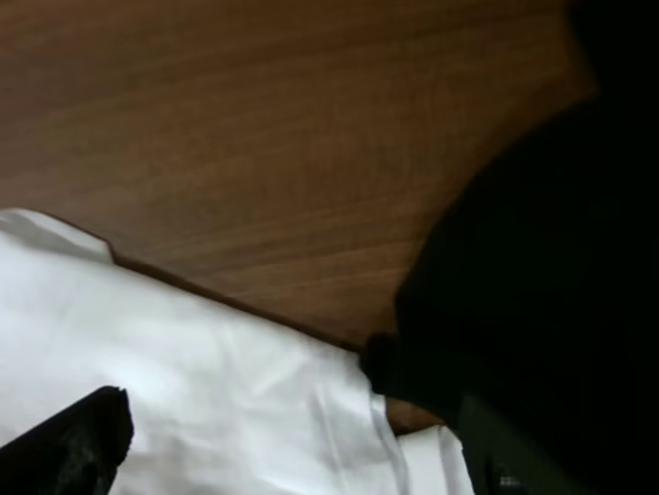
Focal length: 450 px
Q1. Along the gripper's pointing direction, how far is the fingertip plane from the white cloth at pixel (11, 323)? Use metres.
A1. 0.158 m.

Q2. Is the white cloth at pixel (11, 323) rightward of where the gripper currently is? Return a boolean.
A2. False

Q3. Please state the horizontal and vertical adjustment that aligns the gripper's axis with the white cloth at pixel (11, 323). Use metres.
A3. 0.178 m to the left, 0.088 m down.

